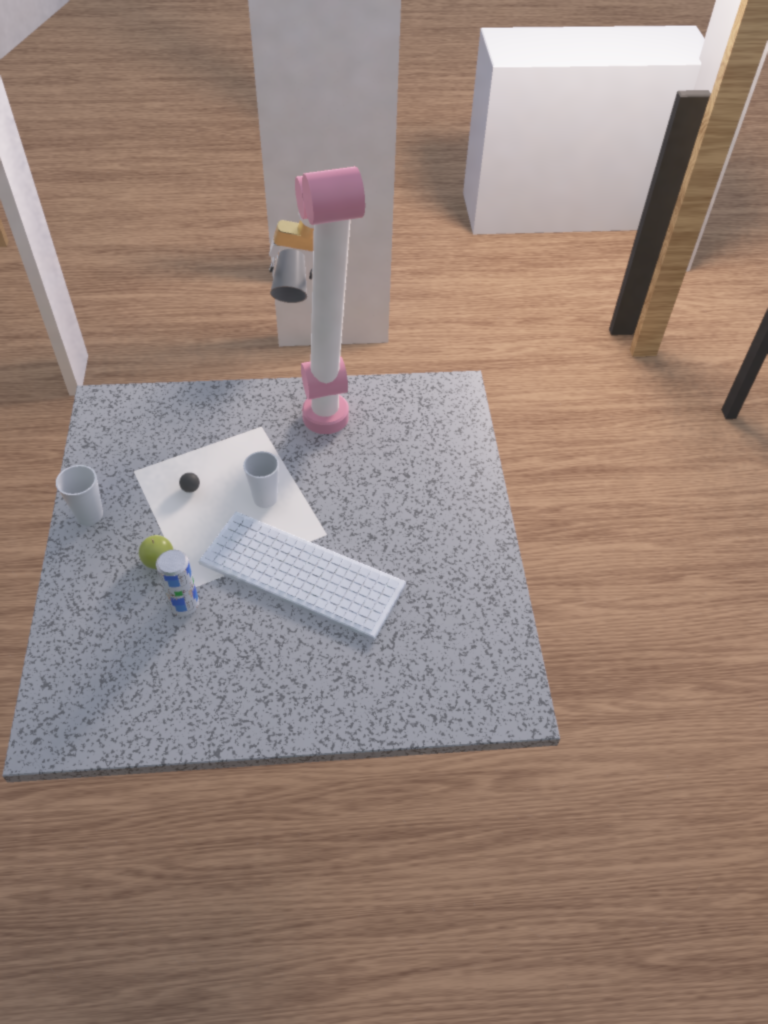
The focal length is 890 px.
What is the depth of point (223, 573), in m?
1.606
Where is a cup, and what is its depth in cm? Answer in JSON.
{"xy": [85, 501], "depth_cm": 161.3}
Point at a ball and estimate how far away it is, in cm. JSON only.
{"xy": [189, 482], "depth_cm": 170.1}
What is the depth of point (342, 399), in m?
1.851
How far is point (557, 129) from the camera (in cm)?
332.1
